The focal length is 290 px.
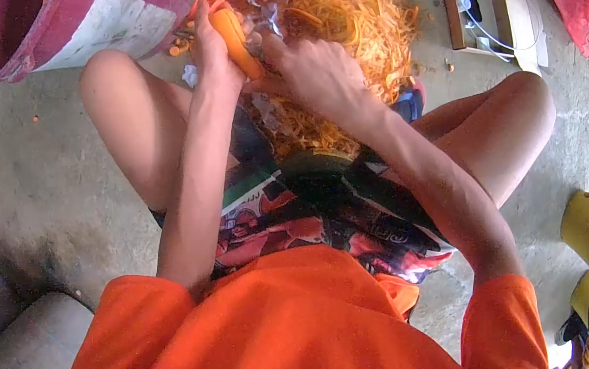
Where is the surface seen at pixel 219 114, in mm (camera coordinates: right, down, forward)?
(-89, -86, 332)

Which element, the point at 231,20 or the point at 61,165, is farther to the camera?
the point at 61,165

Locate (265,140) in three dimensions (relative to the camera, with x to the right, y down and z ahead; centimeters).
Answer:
(-7.7, -11.7, 76.1)

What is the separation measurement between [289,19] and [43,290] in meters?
1.63

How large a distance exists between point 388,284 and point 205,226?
26.2 centimetres

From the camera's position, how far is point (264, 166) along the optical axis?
2.551 ft

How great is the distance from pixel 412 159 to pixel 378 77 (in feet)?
1.39

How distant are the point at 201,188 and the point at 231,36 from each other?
0.629 feet

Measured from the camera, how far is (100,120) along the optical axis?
0.31 metres

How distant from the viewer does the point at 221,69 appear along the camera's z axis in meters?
0.31

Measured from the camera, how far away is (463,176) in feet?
0.96

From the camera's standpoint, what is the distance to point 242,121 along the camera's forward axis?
75.4 cm

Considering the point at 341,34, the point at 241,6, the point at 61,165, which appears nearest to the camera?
the point at 341,34

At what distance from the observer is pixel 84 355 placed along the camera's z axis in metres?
0.18

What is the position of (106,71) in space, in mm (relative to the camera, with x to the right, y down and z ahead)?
(-243, -153, 299)

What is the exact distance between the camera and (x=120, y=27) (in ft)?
1.39

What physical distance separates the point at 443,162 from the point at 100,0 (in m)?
0.54

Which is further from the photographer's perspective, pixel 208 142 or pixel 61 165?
pixel 61 165

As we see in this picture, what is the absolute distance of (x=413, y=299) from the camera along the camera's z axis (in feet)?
1.32

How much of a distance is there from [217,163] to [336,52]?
200mm

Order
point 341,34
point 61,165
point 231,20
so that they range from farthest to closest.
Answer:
point 61,165 > point 341,34 > point 231,20

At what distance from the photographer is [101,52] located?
30.0 cm
